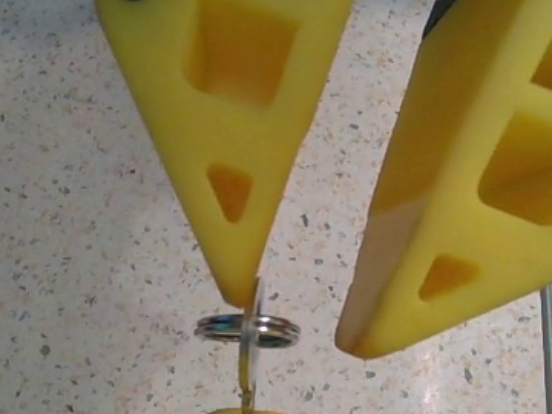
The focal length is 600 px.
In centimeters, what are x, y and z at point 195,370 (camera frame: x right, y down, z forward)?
(-3.0, 6.0, 21.6)

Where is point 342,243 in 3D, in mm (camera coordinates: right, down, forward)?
(26, 14, 240)

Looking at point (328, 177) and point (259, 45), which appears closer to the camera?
point (259, 45)

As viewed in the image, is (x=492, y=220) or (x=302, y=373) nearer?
(x=492, y=220)

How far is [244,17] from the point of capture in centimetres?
6.2

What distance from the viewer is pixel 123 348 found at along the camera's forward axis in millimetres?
215

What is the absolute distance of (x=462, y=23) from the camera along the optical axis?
8.3 centimetres

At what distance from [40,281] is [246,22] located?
18.5 cm

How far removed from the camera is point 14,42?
254mm

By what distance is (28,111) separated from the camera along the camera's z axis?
9.56 inches

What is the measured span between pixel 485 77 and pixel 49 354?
7.60 inches

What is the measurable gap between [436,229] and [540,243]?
11 millimetres

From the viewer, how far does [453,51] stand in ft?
0.266

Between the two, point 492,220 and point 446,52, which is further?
point 446,52

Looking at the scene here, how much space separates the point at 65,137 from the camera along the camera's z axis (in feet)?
0.791

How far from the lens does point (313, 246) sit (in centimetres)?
23.8

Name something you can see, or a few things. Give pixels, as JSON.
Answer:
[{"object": "key", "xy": [247, 377]}]

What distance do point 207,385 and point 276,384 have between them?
1.00 inches
